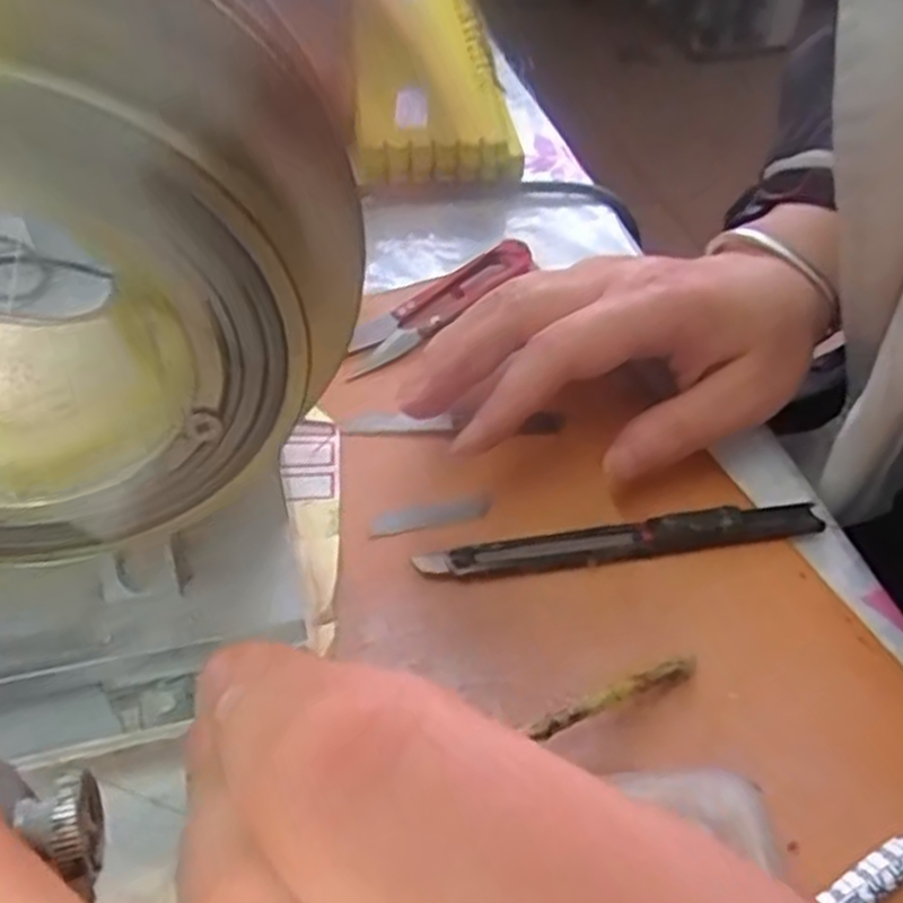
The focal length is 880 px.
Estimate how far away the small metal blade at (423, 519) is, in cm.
30.2
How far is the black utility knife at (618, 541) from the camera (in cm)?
29.0
